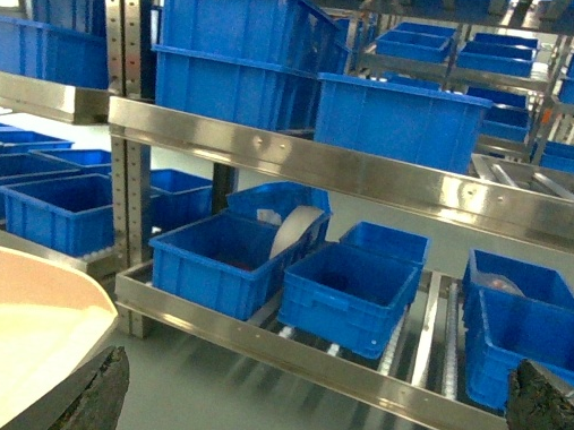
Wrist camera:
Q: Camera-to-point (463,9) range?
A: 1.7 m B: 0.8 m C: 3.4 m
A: A: 1.7 m
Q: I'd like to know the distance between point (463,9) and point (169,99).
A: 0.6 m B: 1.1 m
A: B: 1.1 m
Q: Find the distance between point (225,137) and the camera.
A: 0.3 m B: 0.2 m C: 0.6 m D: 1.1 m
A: D: 1.1 m
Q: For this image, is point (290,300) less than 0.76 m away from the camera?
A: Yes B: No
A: B: No
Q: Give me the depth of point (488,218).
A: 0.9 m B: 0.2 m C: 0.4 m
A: A: 0.9 m
